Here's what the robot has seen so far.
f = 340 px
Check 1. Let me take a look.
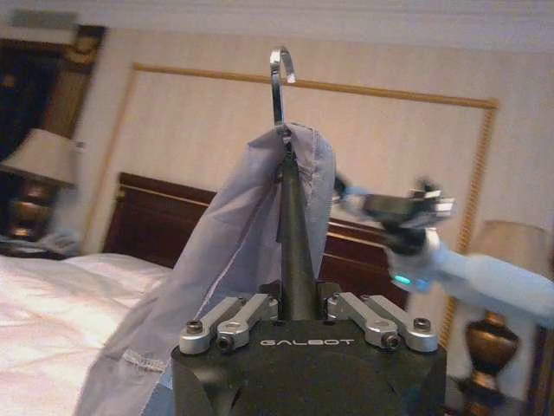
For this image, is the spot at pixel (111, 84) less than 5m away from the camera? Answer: Yes
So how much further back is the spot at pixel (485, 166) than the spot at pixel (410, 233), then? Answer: 1.29m
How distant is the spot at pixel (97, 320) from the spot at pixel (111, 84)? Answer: 2.11m
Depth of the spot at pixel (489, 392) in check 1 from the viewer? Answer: 1.41m
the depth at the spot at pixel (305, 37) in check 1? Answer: 2.17m
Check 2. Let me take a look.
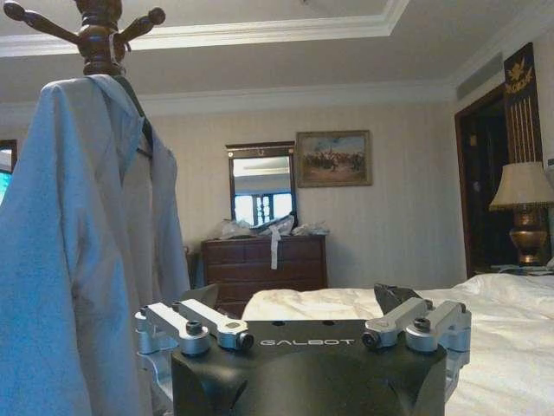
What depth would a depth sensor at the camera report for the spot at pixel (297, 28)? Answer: 2.80m
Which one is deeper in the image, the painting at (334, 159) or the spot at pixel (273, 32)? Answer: The painting at (334, 159)
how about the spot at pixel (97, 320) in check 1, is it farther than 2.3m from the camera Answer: No
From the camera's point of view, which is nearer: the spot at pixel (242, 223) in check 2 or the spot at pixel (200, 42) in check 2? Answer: The spot at pixel (200, 42) in check 2
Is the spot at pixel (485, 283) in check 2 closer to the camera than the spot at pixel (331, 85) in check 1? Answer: Yes
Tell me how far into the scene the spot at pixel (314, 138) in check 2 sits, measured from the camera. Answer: 3.77m
